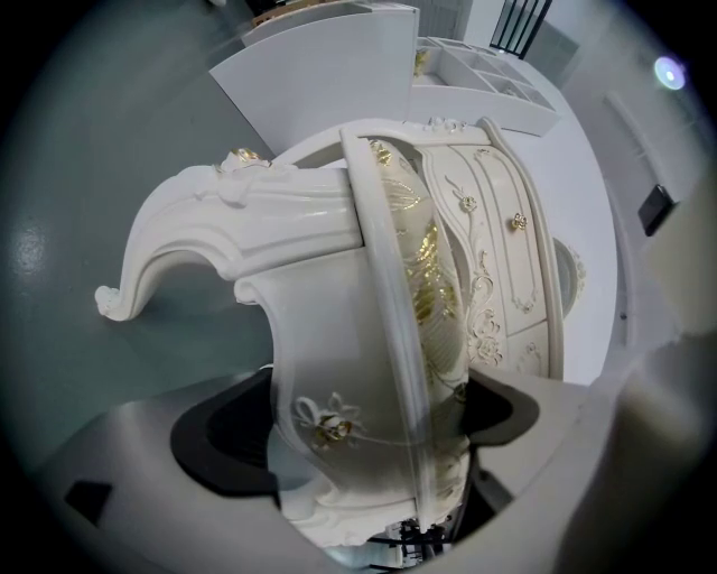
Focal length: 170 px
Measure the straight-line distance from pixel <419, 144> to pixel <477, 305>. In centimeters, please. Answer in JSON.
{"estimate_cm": 32.4}
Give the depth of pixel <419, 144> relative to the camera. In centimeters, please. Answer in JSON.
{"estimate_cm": 26.6}
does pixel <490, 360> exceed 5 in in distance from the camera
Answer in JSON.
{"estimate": true}
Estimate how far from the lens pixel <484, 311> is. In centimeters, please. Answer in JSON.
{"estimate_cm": 24.7}
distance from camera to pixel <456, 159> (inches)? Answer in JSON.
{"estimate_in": 9.6}
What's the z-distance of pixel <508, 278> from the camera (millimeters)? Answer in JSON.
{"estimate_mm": 247}
